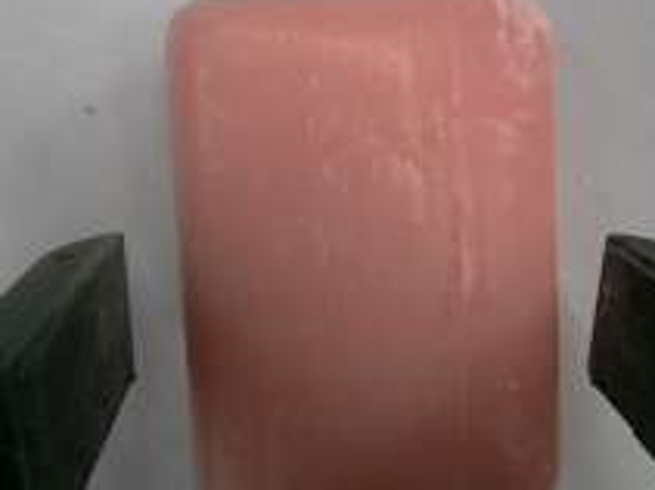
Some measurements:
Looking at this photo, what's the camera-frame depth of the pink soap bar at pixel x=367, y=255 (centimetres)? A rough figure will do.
9 centimetres
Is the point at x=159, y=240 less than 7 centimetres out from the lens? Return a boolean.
false
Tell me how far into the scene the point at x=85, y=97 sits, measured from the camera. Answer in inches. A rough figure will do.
4 inches
